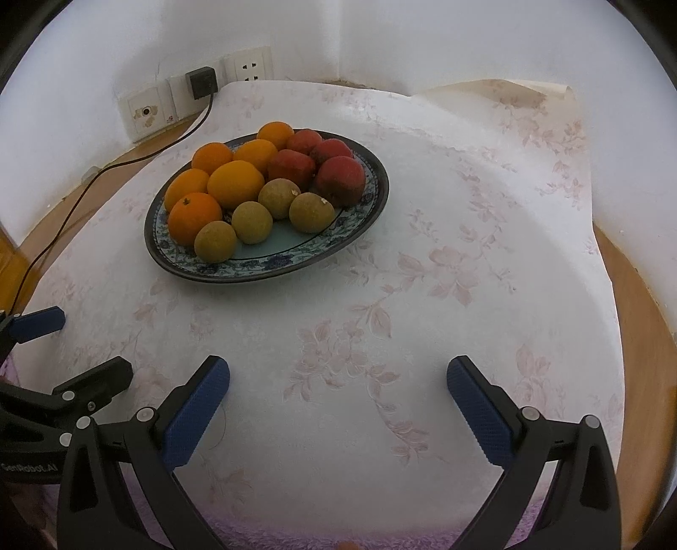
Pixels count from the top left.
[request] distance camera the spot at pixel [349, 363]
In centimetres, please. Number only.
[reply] 11.4
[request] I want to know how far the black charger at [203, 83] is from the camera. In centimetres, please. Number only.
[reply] 24.3
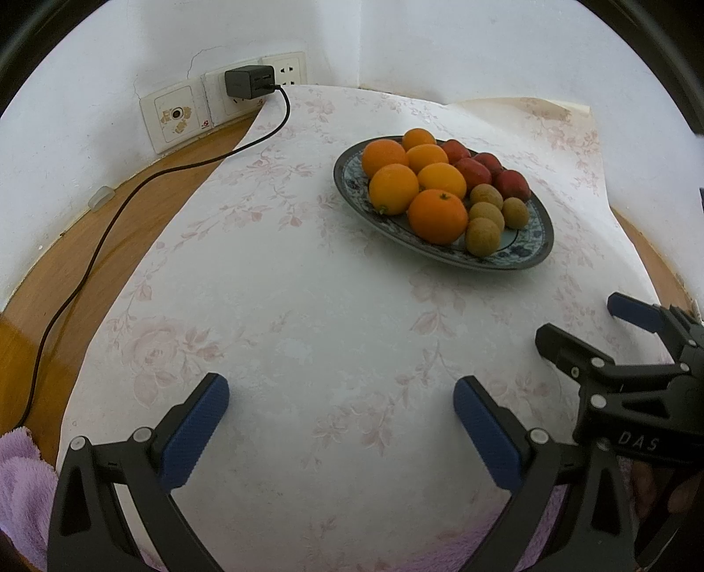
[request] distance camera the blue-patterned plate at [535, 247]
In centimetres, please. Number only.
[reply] 15.0
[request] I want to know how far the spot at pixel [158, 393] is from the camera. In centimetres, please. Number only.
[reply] 10.6
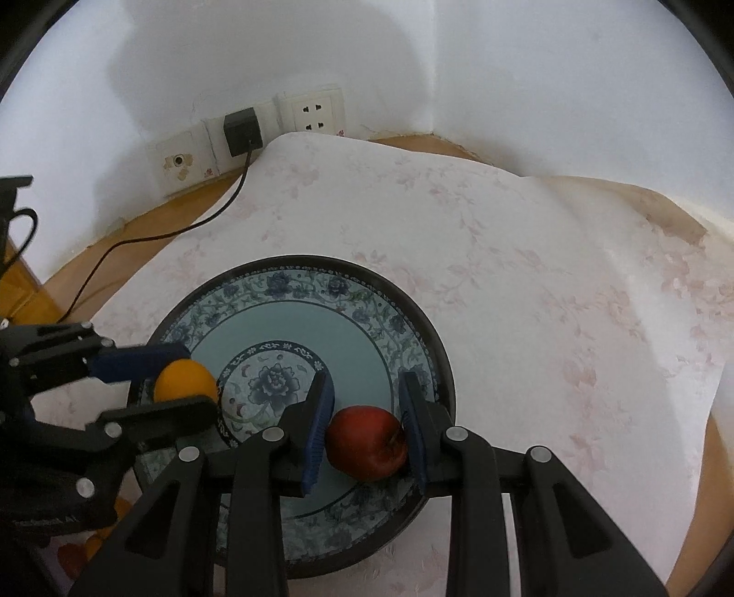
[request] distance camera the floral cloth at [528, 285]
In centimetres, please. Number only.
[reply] 17.9
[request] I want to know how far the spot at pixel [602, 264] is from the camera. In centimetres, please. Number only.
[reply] 18.7
